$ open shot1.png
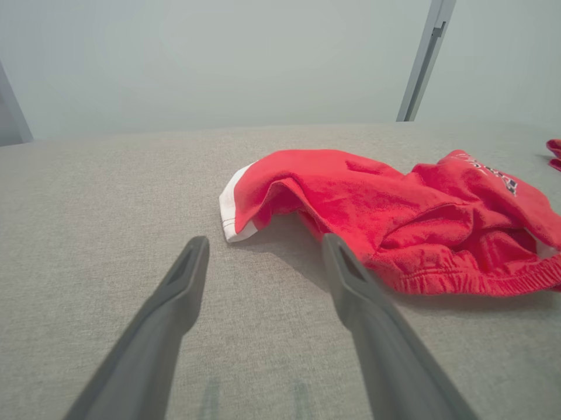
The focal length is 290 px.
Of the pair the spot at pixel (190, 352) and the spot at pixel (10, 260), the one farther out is the spot at pixel (10, 260).
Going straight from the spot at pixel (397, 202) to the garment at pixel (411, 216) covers 0.013 m.
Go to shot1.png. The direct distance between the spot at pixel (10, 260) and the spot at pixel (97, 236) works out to 0.063 m.
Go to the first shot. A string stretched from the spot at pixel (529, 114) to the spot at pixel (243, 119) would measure 0.938 m.
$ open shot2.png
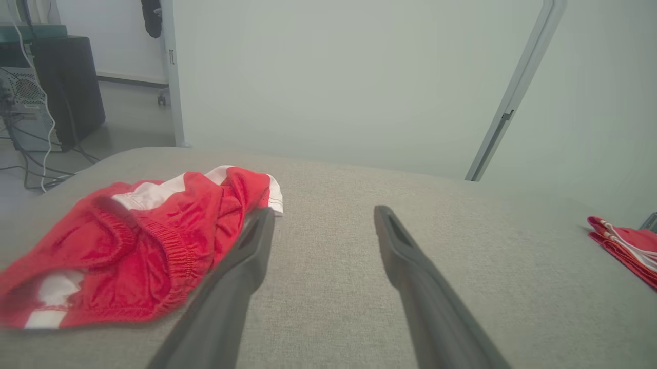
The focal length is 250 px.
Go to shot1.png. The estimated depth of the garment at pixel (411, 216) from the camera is 0.199 m.
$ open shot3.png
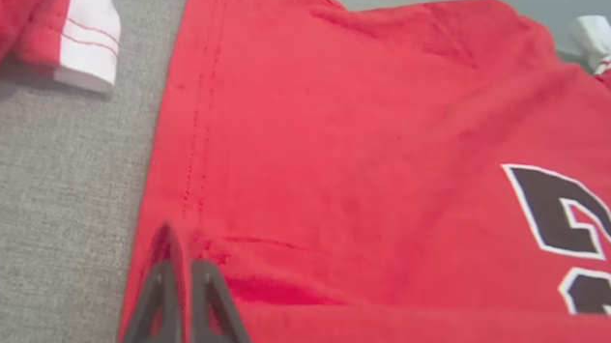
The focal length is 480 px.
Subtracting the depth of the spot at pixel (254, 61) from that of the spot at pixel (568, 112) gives 0.067 m.
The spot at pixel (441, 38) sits 0.260 m from the camera.
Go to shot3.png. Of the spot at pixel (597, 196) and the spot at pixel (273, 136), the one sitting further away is the spot at pixel (597, 196).
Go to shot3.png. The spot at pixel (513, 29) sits 0.271 m from the camera.
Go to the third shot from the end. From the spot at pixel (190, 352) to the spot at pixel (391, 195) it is 0.161 m.
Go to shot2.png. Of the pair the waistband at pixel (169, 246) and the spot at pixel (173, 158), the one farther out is the spot at pixel (173, 158).
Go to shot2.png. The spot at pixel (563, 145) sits 0.849 m from the camera.
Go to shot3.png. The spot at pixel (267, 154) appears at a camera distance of 0.165 m.
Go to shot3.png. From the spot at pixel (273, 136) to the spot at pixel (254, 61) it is 0.043 m.
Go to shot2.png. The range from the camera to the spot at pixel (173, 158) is 0.432 m.
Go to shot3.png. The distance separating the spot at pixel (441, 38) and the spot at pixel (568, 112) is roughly 0.071 m.
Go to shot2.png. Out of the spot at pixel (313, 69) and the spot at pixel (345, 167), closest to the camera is the spot at pixel (345, 167).
